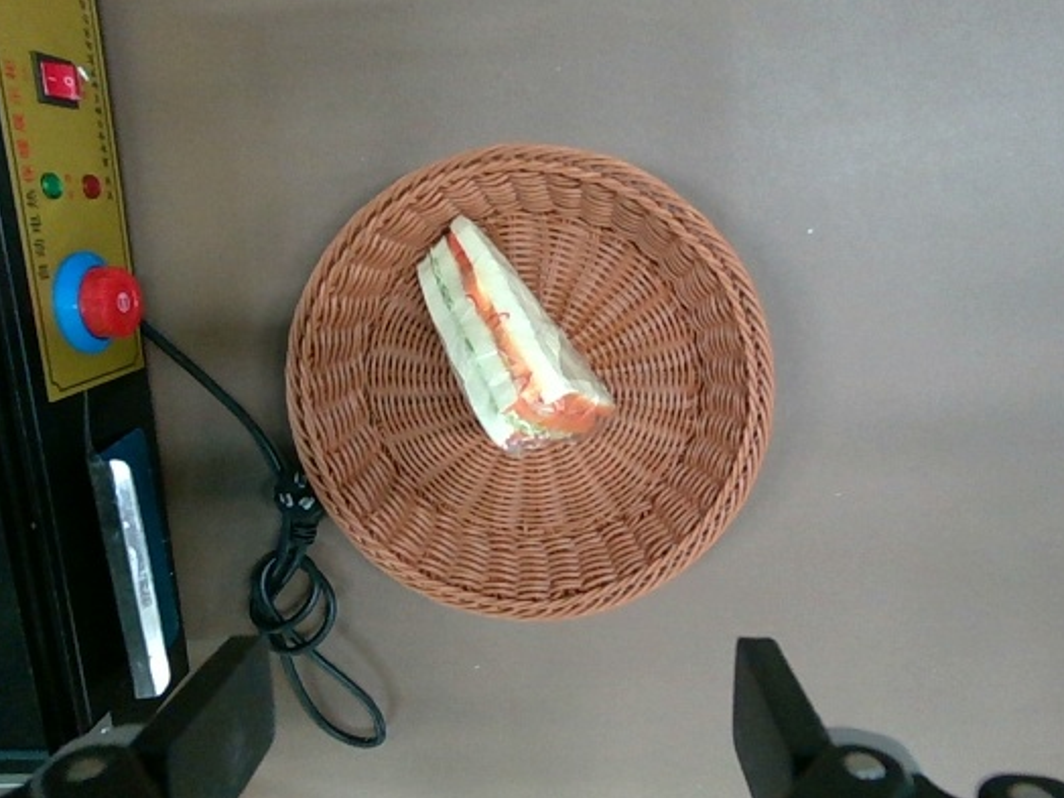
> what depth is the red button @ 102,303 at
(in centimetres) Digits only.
43
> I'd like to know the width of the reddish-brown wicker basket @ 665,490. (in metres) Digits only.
0.29
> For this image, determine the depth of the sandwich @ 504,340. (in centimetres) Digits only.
42
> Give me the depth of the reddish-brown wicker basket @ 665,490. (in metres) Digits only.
0.51
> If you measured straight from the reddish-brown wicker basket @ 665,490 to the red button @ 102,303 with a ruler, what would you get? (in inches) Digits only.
14
